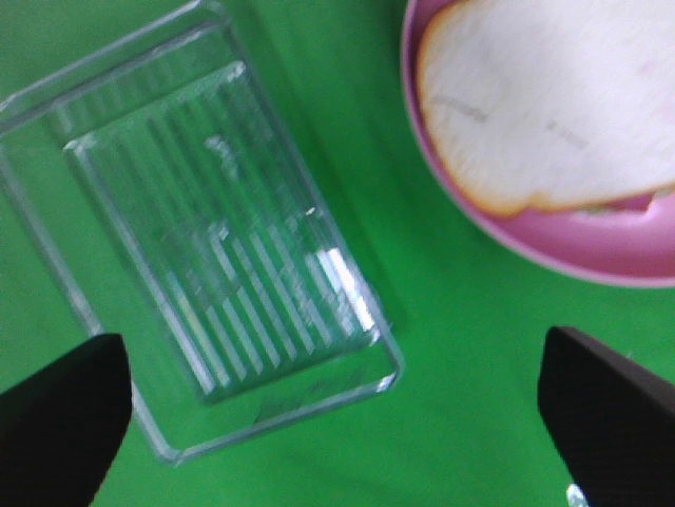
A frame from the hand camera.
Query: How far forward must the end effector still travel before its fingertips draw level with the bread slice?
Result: 13.8 cm
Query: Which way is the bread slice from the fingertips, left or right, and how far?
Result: 9.7 cm right
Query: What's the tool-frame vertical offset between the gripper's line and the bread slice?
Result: 4.5 cm up
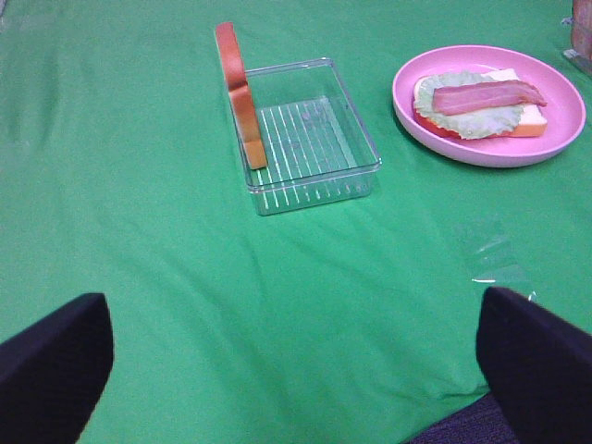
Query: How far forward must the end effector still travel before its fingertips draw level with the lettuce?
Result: 39.0 cm
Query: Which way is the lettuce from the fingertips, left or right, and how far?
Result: 20.6 cm right
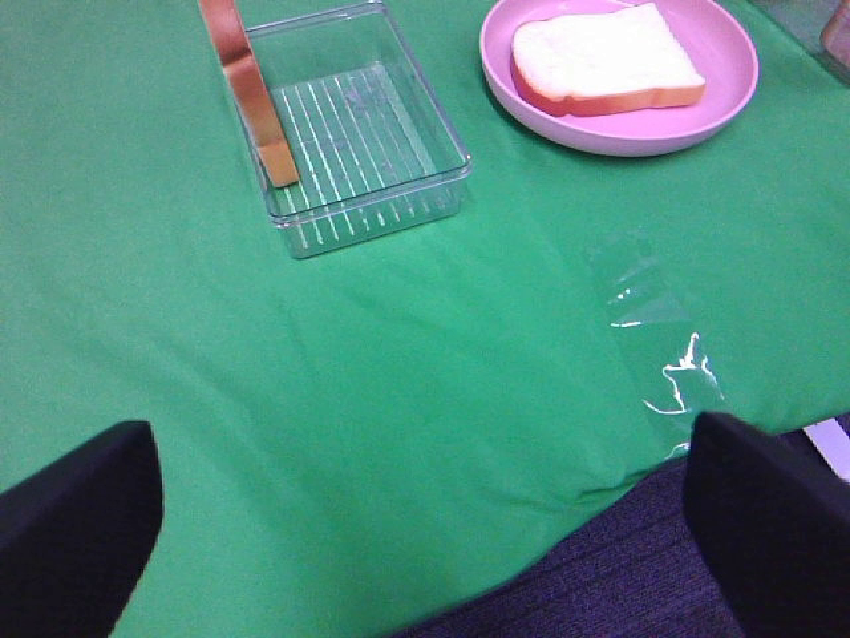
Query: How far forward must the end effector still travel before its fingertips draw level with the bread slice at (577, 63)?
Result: 42.6 cm
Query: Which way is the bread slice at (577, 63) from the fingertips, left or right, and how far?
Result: 12.3 cm right
